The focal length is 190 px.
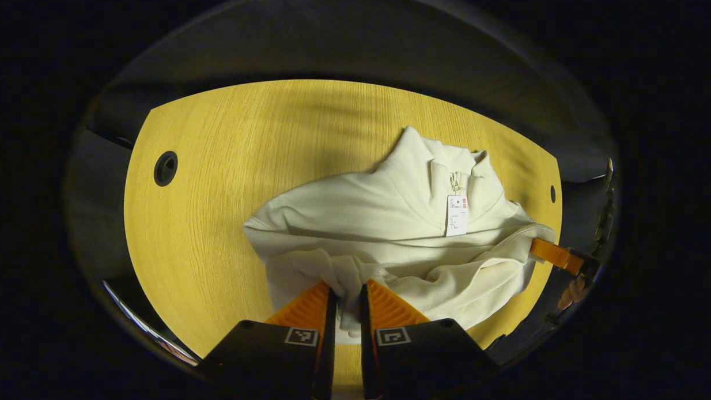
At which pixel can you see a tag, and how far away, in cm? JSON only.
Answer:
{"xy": [456, 215], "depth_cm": 18.3}

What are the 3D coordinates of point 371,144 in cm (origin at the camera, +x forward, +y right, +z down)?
(19.0, 1.8, -6.8)

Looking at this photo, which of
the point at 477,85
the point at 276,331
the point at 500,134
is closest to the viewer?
the point at 276,331

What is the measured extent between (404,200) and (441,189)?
1.85 inches

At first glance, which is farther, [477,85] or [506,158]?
[506,158]

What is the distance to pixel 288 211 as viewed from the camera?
153 mm

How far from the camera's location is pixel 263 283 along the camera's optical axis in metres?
0.162

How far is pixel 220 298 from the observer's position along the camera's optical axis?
0.154 metres

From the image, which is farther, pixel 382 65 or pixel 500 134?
pixel 500 134

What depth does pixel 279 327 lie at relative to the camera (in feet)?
0.208

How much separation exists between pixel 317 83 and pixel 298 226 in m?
0.188

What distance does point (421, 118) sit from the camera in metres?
0.202

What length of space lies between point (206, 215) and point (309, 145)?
147 mm

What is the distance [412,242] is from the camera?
171mm

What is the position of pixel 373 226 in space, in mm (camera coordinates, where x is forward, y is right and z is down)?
(164, 16, 27)

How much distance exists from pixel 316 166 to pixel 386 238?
0.106m

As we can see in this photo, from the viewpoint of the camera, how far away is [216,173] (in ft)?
0.526

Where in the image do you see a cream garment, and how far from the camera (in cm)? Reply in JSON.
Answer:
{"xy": [387, 235], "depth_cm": 16.7}

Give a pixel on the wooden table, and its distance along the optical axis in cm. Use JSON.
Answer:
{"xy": [214, 212], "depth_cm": 15.9}

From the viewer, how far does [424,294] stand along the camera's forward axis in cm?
14.4
